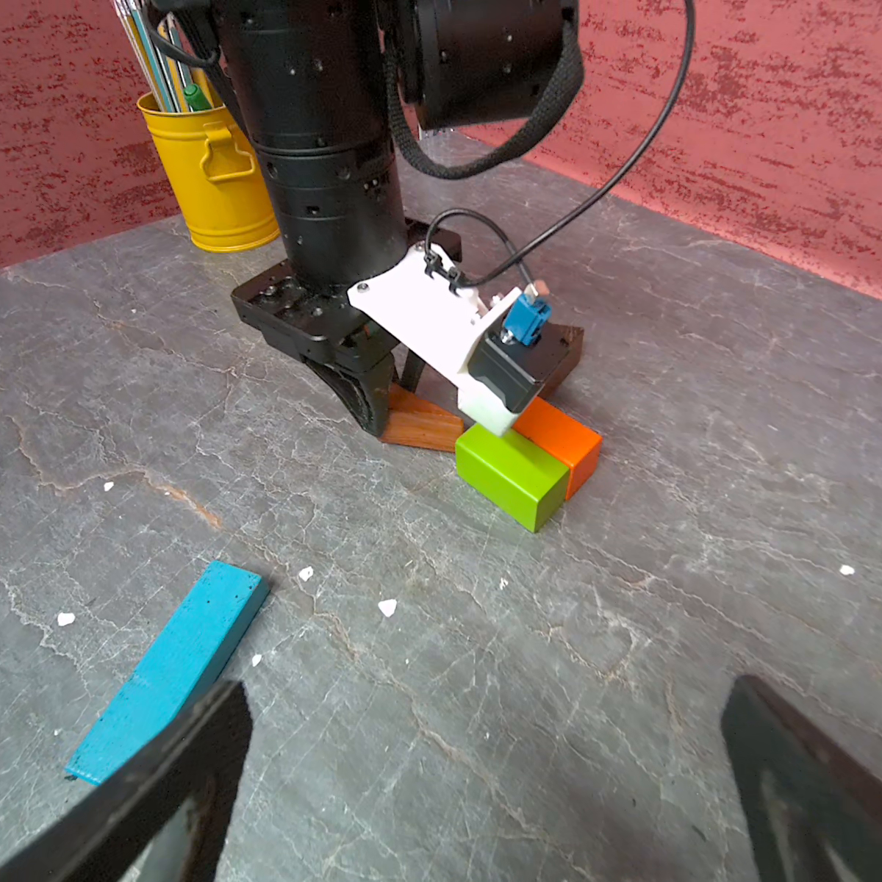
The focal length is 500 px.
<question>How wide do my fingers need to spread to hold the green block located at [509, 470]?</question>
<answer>0.038 m</answer>
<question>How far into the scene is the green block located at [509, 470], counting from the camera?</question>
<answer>0.270 m</answer>
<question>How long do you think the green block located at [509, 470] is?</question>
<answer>0.066 m</answer>
